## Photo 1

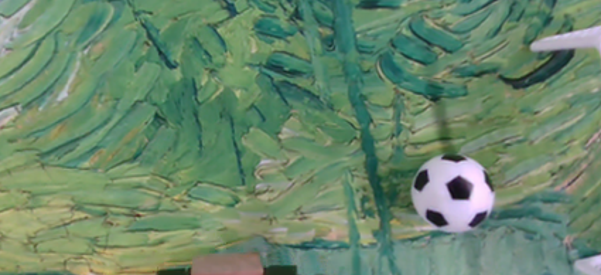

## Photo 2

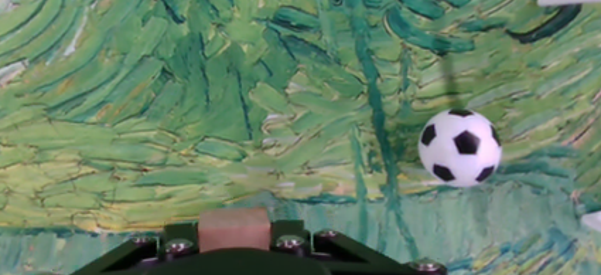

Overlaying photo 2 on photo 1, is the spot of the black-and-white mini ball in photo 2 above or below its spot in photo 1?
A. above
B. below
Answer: A
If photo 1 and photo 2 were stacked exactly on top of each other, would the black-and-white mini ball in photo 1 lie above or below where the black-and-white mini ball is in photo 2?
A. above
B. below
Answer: B
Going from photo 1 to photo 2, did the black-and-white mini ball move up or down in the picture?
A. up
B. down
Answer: A
